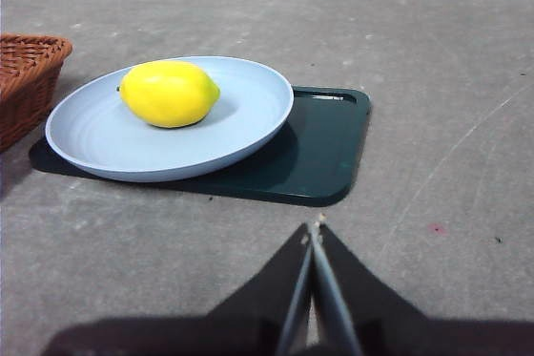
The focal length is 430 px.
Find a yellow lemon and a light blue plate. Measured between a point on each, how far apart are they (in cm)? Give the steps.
Yellow lemon: pixel (169, 94), depth ≈ 34.2 cm
Light blue plate: pixel (258, 110), depth ≈ 38.6 cm
Difference in the image plane ≈ 6.6 cm
Depth difference = 38.6 - 34.2 = 4.4 cm
Total distance = √(difference in the image plane² + depth difference²) = √(6.6² + 4.4²) = 7.9 cm
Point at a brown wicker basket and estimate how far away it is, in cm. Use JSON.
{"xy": [24, 81], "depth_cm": 34.4}
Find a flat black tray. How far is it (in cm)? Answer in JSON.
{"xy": [319, 154], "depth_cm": 34.3}
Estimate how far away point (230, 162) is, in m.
0.309
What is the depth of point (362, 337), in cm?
6.9
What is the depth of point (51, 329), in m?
0.229
